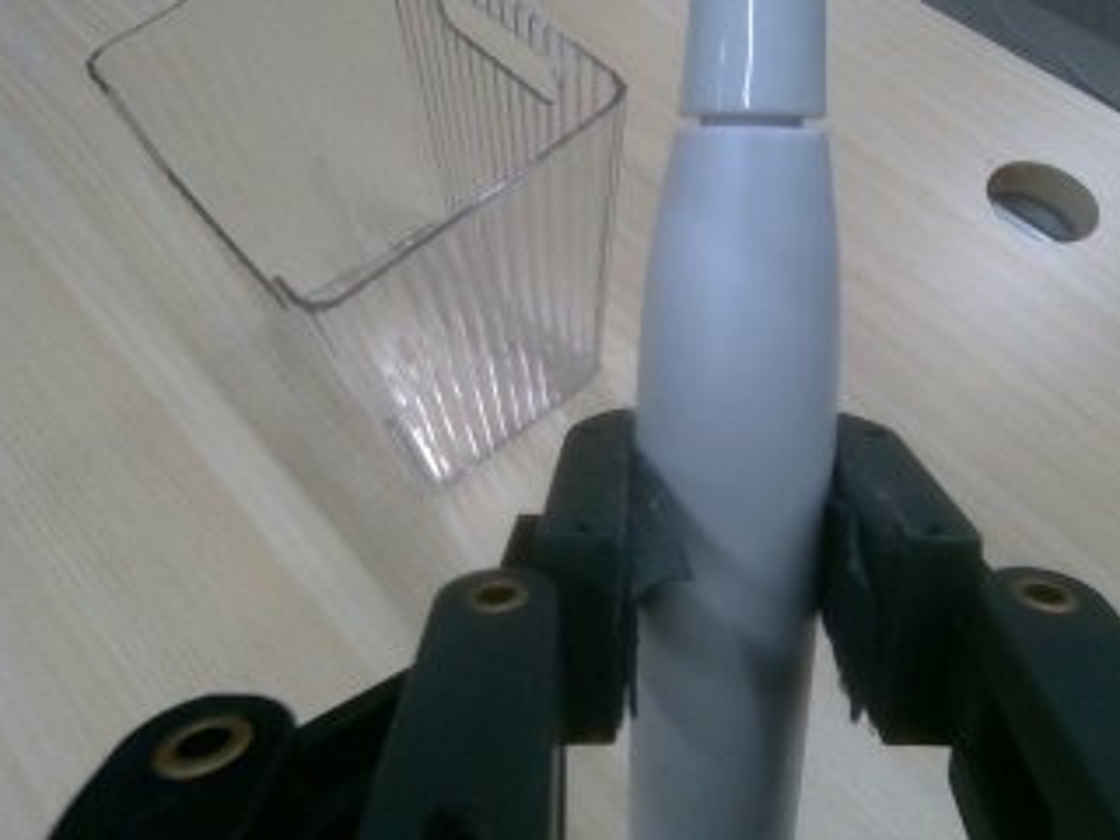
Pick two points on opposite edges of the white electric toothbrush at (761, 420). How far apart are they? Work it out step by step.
True span ≈ 2.3 cm
Opposite edges: (637, 416), (833, 423)
Span in the image = √((833 − 637)² + (423 − 416)²) = 196 px
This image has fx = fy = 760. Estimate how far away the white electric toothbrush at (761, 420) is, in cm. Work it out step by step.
Depth = focal length × true span / span in the image = 760 × 2.3 / 196 = 8.9 cm
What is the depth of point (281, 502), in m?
0.24
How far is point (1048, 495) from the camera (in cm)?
25.9
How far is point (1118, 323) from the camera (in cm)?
29.5
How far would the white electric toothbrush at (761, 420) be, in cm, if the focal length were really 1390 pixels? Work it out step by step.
Depth = focal length × true span / span in the image = 1390 × 2.3 / 196 = 16.3 cm
